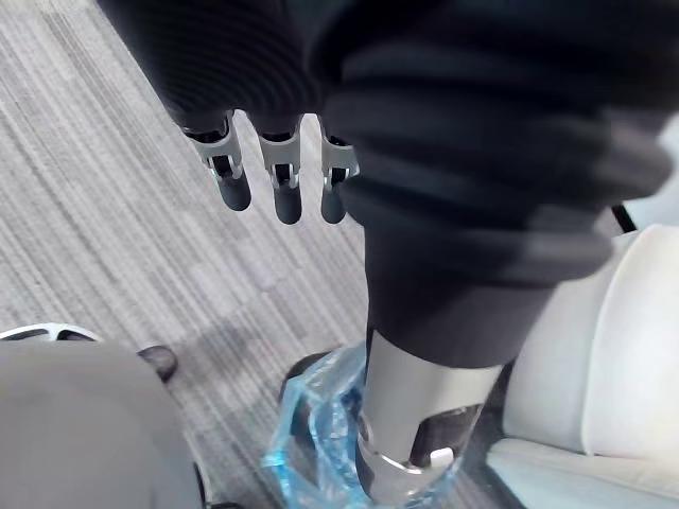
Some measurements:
Give me the depth of the surface at <615, 458>. Use centimeters. Somewhere near 45 centimetres.
Does the gap between the lens and the surface at <335, 456> exceed 20 centimetres? True or false? True.
Estimate depth: the surface at <169, 229>. Use centimeters. It's about 58 centimetres away.
Answer this for the image: the surface at <410, 281> closer to the camera than the surface at <133, 259>? True or false? True.
